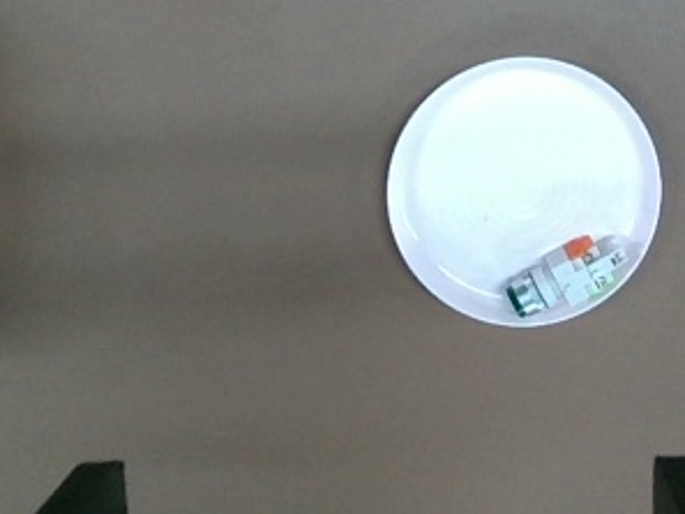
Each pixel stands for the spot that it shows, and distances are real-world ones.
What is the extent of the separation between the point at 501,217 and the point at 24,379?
361 mm

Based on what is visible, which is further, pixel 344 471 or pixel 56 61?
pixel 344 471

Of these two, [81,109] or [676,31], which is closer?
[676,31]

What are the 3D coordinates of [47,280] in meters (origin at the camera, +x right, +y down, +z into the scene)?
(-0.206, 0.014, 0.662)

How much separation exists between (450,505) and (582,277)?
202 mm

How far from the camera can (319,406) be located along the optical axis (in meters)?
0.663

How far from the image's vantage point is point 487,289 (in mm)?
621

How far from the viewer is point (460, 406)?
25.63 inches

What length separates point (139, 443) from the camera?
2.248 feet

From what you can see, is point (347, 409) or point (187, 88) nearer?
point (187, 88)

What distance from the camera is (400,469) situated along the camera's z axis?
668 millimetres

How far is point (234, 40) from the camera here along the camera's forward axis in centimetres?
60.4

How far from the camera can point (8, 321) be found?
673 millimetres

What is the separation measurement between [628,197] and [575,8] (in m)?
0.134

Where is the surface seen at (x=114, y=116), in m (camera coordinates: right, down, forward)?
(-0.155, -0.097, 0.627)

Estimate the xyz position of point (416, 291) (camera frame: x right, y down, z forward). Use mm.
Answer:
(53, 24, 634)

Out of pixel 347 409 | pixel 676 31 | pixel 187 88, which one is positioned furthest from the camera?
pixel 347 409

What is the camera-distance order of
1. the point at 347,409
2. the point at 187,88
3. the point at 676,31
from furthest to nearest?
the point at 347,409 > the point at 187,88 > the point at 676,31

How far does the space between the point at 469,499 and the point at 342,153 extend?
0.269m

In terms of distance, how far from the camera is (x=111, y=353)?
26.39 inches

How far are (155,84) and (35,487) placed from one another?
311 mm

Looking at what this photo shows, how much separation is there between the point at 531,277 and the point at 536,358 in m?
0.071

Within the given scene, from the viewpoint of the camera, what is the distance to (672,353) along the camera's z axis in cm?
62.3
